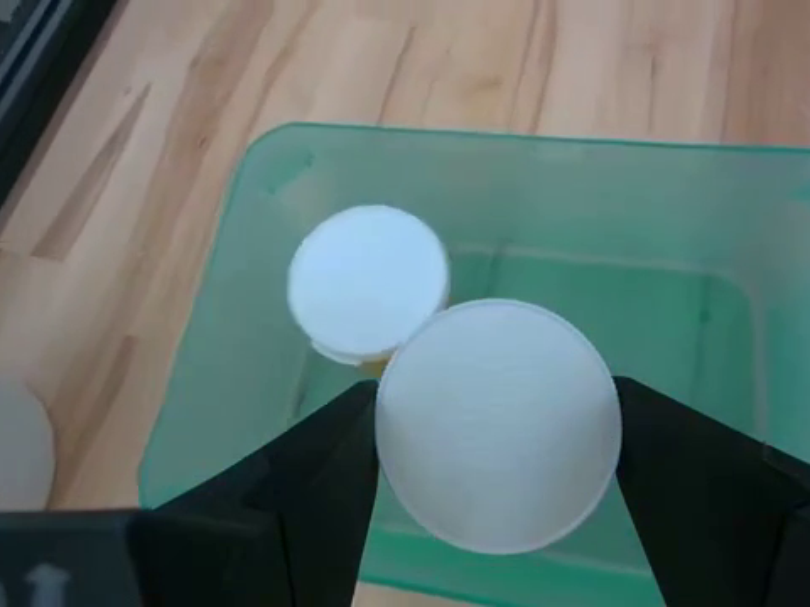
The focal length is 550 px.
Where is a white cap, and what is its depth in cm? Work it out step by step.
Pixel: (496, 402)
Endpoints: (498, 300), (498, 552)
Span in pixels = 552 − 300 = 252 px
Physical span ≈ 4.3 cm
Depth = focal length × physical span ÷ span in pixels = 550 × 4.3 ÷ 252 = 9.4 cm
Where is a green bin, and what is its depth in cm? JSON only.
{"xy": [707, 252], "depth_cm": 20.7}
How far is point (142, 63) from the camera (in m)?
0.287
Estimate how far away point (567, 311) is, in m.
0.209
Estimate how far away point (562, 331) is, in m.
0.098
